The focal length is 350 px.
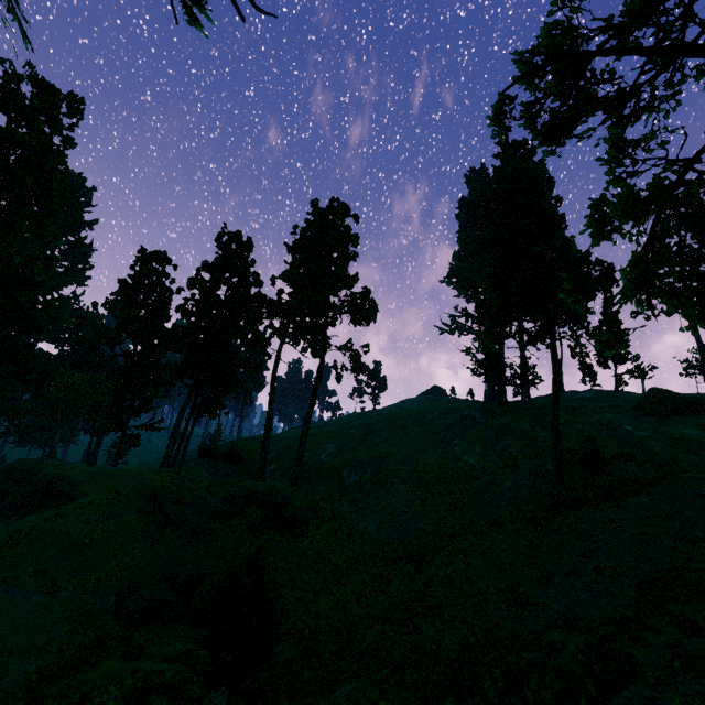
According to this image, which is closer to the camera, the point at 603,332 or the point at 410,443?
the point at 603,332

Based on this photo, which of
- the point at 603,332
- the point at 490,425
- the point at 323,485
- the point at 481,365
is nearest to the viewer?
the point at 603,332

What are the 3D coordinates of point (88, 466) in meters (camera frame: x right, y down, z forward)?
(-31.15, 13.46, 41.62)

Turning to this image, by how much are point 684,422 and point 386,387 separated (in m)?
48.2

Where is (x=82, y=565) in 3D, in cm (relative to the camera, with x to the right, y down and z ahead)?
(-1890, 1490, 2464)

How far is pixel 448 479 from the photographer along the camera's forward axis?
33.8m

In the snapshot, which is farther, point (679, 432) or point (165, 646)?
point (679, 432)

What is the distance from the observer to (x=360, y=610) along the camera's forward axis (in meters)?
20.2

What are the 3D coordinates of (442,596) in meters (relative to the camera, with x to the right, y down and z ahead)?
(4.55, 12.37, 17.88)

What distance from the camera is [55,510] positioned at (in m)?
29.5

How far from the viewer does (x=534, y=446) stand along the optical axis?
35562 mm

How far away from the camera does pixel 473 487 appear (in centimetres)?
3145

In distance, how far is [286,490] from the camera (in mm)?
29703

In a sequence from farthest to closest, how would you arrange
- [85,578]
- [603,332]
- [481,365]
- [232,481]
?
[481,365]
[232,481]
[85,578]
[603,332]

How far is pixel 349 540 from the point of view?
27312mm

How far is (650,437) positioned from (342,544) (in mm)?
30271

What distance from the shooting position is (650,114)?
8.94 metres

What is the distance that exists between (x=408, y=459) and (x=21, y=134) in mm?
55437

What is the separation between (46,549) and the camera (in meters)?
25.5

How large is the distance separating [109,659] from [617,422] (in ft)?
144

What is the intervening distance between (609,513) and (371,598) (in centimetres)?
1386

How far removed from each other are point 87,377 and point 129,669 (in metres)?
51.3

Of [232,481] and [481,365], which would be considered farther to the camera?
[481,365]
